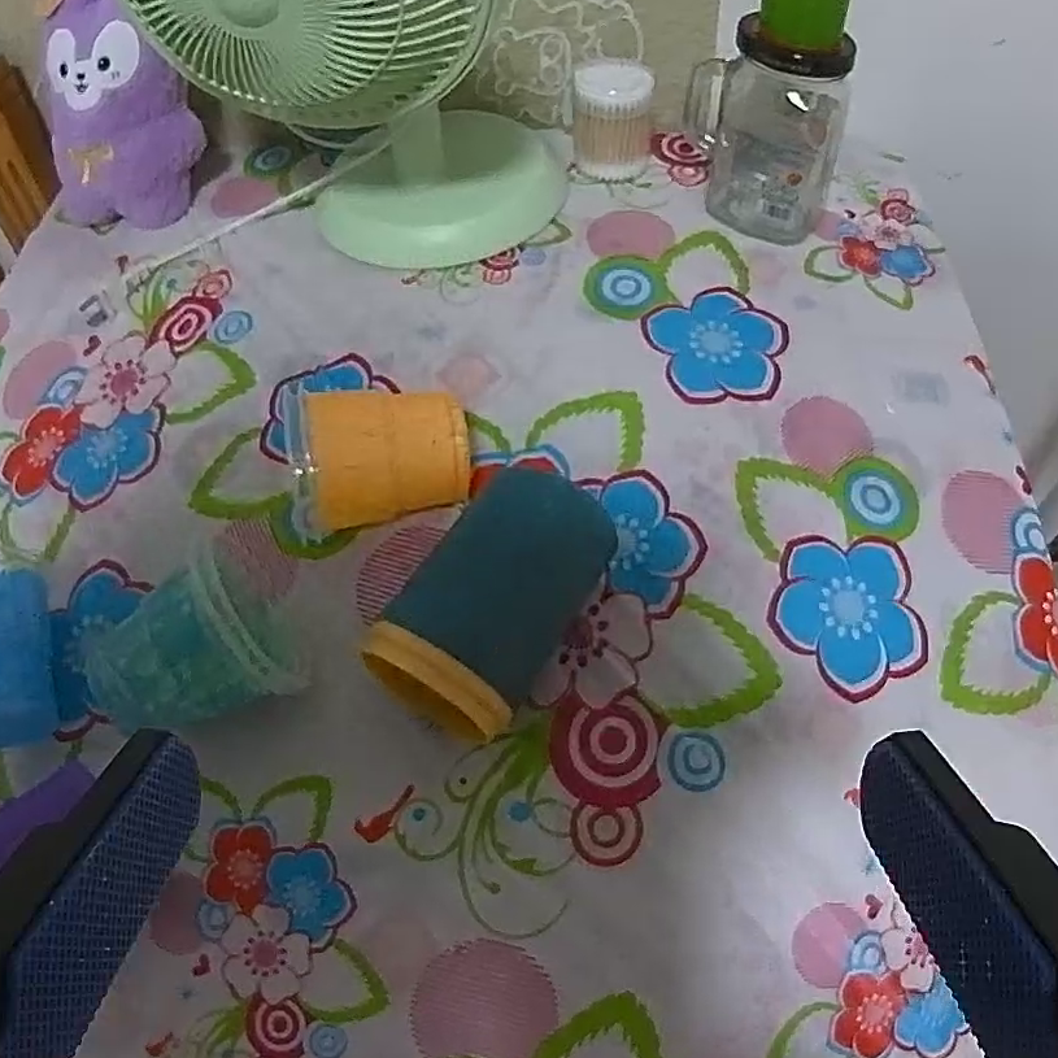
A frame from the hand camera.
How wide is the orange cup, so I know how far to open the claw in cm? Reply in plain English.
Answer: The breadth of the orange cup is about 7.9 cm.
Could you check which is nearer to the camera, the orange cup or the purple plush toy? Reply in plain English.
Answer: Between the orange cup and the purple plush toy, the one closer to the camera is the orange cup.
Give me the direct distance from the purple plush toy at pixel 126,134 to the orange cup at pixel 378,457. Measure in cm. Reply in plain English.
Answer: The estimated distance from the orange cup at pixel 378,457 to the purple plush toy at pixel 126,134 is 35.6 cm.
